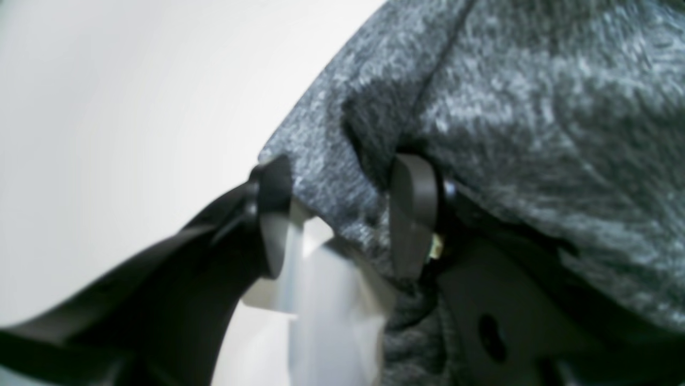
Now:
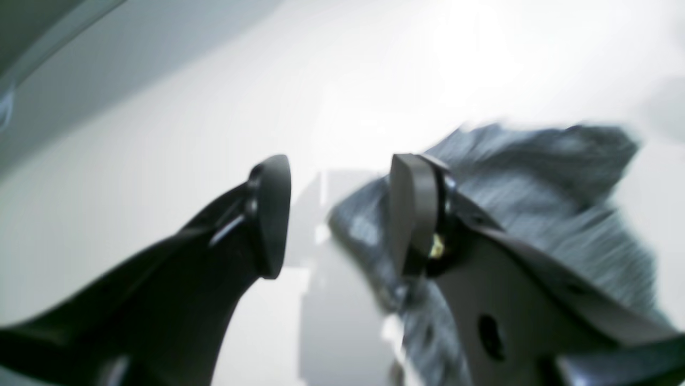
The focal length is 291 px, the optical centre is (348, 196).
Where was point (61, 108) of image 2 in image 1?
out of view
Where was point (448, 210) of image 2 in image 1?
on the gripper
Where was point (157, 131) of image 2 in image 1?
out of view
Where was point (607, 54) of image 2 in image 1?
out of view
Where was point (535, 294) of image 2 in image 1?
on the gripper
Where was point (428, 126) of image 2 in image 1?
out of view
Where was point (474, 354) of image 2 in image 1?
on the gripper
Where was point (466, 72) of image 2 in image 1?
out of view
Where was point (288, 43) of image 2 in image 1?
out of view
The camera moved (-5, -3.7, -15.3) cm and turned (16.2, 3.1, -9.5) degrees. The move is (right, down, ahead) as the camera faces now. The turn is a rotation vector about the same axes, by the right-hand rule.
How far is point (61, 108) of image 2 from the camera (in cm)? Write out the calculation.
Match in image 1: out of view, so can't triangulate
Depth ≈ 36.6 cm
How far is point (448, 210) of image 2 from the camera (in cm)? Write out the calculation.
Match in image 1: it moves with the camera, so can't triangulate
Depth ≈ 8.2 cm
